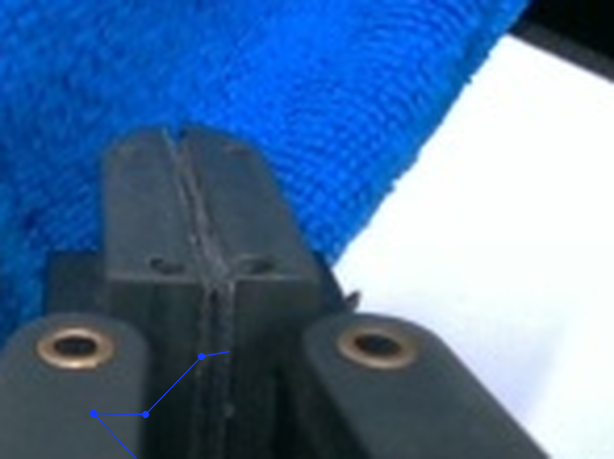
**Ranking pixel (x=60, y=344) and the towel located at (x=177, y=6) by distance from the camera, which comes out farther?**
the towel located at (x=177, y=6)

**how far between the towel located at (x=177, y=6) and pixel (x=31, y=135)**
roughly 3.2 cm

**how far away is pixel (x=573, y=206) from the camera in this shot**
roughly 48.0 cm

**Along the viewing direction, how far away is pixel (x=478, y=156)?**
roughly 49.1 cm

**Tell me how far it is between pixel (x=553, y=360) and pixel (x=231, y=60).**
roughly 30.8 cm

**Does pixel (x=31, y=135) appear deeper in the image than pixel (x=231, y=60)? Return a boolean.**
false

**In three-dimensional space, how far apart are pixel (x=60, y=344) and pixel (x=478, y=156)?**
roughly 43.8 cm

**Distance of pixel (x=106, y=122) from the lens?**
roughly 13.0 cm

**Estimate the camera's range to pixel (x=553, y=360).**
roughly 42.0 cm

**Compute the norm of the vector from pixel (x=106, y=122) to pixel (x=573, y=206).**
roughly 38.1 cm

